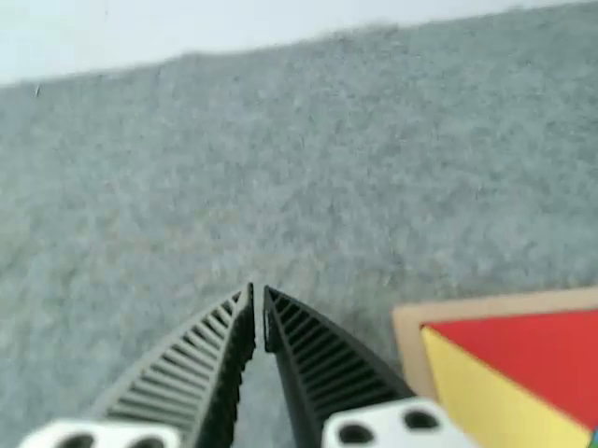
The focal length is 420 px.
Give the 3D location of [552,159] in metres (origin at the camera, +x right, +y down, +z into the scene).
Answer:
(0.151, -0.036, 0.247)

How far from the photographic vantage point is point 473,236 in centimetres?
22.2

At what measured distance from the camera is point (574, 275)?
20.8 cm

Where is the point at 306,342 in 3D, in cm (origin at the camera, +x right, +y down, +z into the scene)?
(0.4, 3.0, 10.4)

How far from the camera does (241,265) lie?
225 mm

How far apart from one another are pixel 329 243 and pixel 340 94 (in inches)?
4.35

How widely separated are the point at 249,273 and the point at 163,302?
4.6 centimetres

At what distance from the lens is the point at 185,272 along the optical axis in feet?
0.744

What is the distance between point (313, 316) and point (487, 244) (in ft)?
0.473

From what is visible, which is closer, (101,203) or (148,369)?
(148,369)

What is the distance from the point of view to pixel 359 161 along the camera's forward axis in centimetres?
25.0

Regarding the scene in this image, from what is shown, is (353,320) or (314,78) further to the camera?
(314,78)

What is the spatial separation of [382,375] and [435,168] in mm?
181

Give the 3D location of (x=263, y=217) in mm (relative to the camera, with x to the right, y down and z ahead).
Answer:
(-16, -2, 239)

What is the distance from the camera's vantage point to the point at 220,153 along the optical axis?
0.266 metres

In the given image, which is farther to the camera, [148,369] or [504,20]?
[504,20]

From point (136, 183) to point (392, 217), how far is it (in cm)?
15.6

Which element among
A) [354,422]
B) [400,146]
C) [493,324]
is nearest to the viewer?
[354,422]

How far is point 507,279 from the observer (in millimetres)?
209

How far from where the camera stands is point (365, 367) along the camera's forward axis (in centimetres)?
9.2

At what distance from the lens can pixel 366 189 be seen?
0.241 meters

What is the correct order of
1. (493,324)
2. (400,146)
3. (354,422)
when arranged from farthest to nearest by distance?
(400,146), (493,324), (354,422)

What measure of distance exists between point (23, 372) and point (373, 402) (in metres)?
0.193
